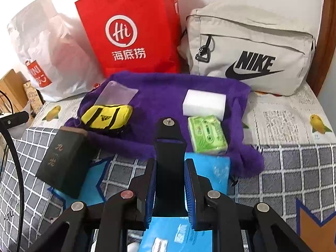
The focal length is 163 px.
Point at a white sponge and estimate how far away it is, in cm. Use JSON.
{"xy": [203, 102], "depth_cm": 30.4}
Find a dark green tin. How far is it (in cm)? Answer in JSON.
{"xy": [64, 161], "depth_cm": 22.4}
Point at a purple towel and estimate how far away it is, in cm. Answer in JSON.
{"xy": [167, 90], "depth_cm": 38.5}
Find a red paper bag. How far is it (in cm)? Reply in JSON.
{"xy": [130, 30], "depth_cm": 31.8}
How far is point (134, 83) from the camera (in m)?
0.404
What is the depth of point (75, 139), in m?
0.252
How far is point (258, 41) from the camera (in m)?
0.283
